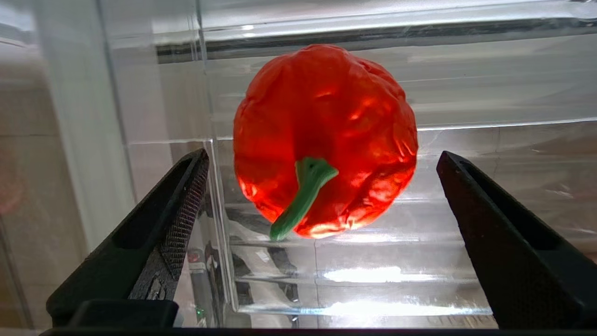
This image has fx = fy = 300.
Distance of the spot at pixel 520,42 from the lens?
Answer: 18.8 centimetres
At what distance from the camera does the spot at pixel 184,137 appear?
Answer: 21.3 centimetres
Report the depth value at the spot at pixel 201,63.
Answer: 19.8 centimetres
The spot at pixel 376,25: less than 9 centimetres from camera?
Answer: No
